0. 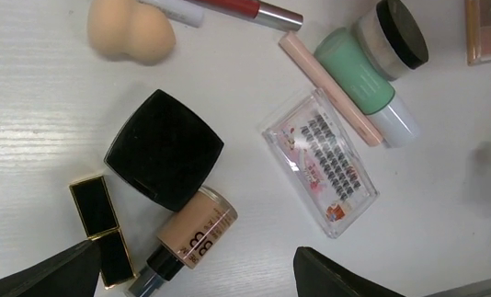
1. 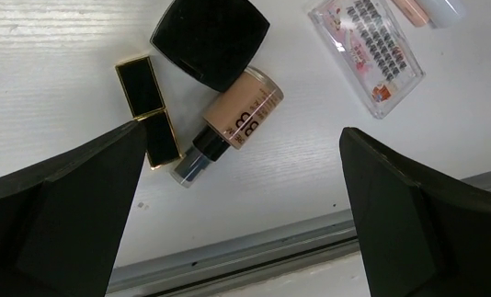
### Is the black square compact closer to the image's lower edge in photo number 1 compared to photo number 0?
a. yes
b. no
b.

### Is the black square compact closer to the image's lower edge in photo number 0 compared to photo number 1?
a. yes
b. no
a.

